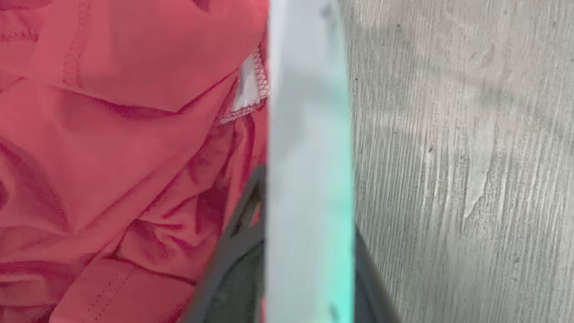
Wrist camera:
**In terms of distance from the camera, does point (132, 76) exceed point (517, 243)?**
No.

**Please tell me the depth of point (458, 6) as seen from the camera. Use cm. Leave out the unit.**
25.0

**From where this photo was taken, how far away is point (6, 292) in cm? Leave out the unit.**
18.3

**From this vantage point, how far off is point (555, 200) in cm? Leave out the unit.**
26.2

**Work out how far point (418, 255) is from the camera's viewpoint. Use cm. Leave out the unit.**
27.5

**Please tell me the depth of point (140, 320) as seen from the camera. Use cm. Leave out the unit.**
17.0

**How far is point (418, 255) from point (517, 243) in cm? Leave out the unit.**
6.4

